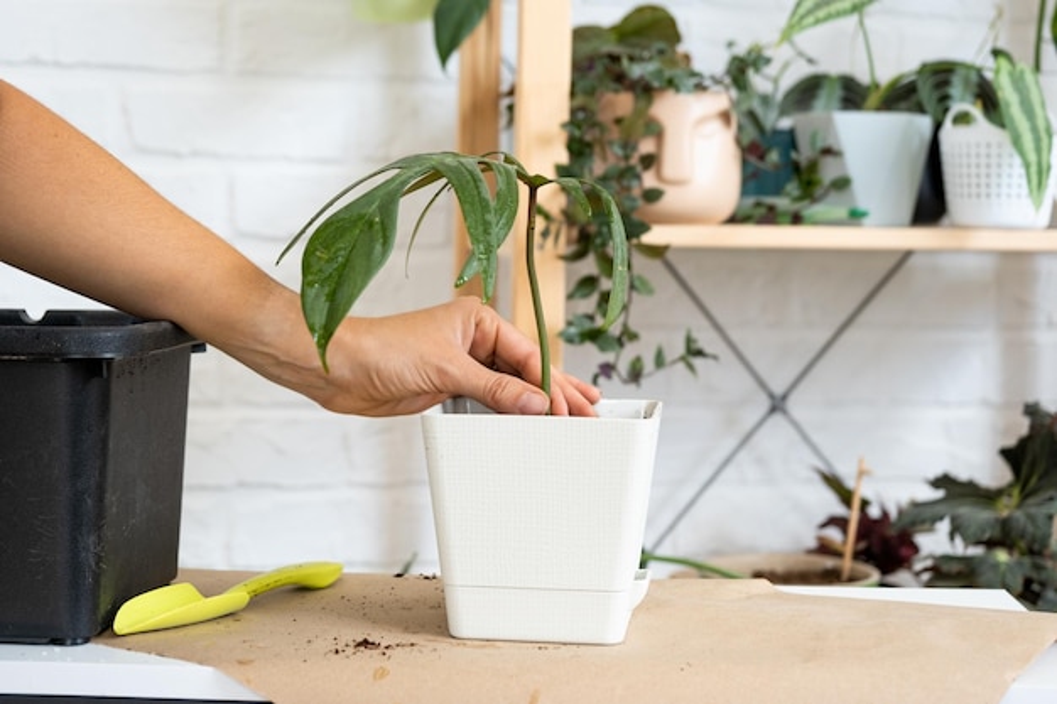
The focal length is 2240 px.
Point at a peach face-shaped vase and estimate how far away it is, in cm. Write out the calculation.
Location: (688, 156)
Edges: (666, 92), (711, 223)
Apparent size = sqrt((711 - 666)^2 + (223 - 92)^2) = 139 px
Actual size ≈ 14.2 cm
Depth = focal length * actual size / apparent size = 2240 * 14.2 / 139 = 228.8 cm
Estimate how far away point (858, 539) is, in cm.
249.4
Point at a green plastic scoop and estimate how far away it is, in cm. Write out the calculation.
Location: (218, 605)
Edges: (113, 622), (341, 568)
Apparent size = sqrt((341 - 113)^2 + (622 - 568)^2) = 234 px
Actual size ≈ 16.1 cm
Depth = focal length * actual size / apparent size = 2240 * 16.1 / 234 = 154.1 cm
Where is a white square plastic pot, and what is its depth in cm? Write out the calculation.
Location: (542, 520)
Edges: (520, 639), (561, 417)
Apparent size = sqrt((561 - 520)^2 + (639 - 417)^2) = 226 px
Actual size ≈ 14.8 cm
Depth = focal length * actual size / apparent size = 2240 * 14.8 / 226 = 146.7 cm
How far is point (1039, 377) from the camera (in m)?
2.688
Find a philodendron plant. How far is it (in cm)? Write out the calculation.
Location: (483, 216)
Edges: (281, 257), (618, 210)
Apparent size = sqrt((618 - 281)^2 + (257 - 210)^2) = 340 px
Actual size ≈ 21.2 cm
Depth = focal length * actual size / apparent size = 2240 * 21.2 / 340 = 139.7 cm
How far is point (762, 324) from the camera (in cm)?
263.4
